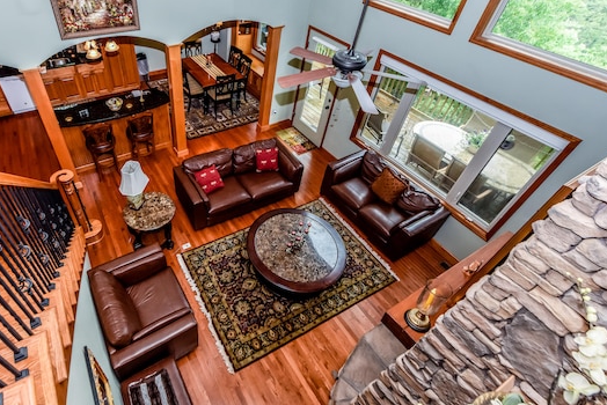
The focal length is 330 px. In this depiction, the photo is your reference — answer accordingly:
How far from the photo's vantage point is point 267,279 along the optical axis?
13.6 feet

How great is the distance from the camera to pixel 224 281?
450 cm

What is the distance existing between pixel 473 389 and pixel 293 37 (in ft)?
20.8

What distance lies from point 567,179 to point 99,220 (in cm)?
632

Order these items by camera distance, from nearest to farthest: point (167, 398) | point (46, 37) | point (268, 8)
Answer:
point (167, 398)
point (46, 37)
point (268, 8)

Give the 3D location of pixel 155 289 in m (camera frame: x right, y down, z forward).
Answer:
(-1.72, 1.01, 3.69)

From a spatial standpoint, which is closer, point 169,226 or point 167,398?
point 167,398

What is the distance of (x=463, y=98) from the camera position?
446cm

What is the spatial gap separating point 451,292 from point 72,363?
127 inches

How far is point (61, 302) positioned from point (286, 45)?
5954 mm

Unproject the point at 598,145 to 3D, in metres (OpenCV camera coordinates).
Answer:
(3.01, -0.60, 3.56)

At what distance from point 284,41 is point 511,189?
4724 mm

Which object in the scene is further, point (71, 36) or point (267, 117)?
point (267, 117)

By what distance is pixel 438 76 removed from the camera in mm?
4580

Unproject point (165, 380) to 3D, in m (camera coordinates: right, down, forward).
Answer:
(-1.30, 1.65, 3.01)

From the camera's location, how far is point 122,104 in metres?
5.74

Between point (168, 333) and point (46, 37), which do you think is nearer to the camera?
point (168, 333)

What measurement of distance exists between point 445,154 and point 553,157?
1.38 m

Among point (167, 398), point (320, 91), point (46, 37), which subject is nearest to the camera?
point (167, 398)

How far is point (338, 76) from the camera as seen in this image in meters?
3.16

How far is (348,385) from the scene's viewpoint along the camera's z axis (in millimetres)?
3452

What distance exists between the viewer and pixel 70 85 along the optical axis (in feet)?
23.3

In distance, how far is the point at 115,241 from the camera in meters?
4.73
